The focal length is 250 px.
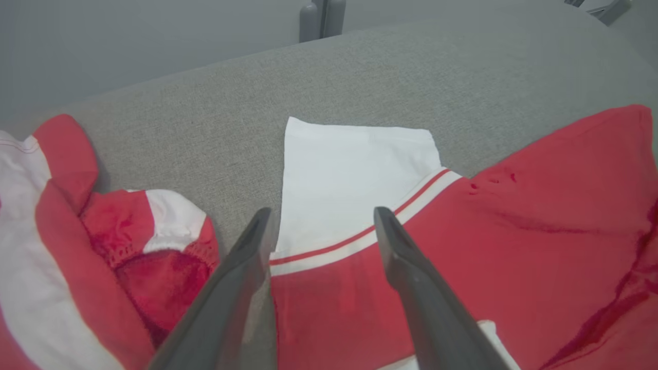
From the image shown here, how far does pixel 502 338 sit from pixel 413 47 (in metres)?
0.311

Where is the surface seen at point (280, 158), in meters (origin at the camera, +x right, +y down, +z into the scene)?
(-0.041, -0.018, 0.219)

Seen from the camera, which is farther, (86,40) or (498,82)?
(86,40)

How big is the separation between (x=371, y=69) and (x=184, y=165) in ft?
0.705

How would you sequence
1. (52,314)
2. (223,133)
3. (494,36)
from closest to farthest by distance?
1. (52,314)
2. (223,133)
3. (494,36)

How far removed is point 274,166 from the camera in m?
0.215

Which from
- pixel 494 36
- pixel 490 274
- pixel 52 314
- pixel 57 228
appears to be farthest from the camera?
pixel 494 36

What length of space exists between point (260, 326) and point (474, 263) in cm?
15.9

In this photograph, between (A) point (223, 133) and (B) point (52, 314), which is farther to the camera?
(A) point (223, 133)

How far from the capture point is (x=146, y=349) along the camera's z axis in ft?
0.375

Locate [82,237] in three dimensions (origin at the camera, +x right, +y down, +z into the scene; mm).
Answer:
(-136, 31, 135)

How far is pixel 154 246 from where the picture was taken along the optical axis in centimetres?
13.9

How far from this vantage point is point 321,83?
26.8cm

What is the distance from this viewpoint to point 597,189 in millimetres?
232

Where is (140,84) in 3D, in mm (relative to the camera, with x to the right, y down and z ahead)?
(-198, -102, 262)

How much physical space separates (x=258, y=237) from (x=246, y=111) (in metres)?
0.183

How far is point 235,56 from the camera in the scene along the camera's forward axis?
549 millimetres

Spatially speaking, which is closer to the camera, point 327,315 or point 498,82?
point 327,315

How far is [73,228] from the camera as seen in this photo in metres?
0.138

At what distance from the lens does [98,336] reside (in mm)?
108

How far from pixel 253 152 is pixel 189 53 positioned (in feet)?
1.378

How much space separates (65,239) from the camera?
0.132m

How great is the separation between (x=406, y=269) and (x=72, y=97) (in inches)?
26.11
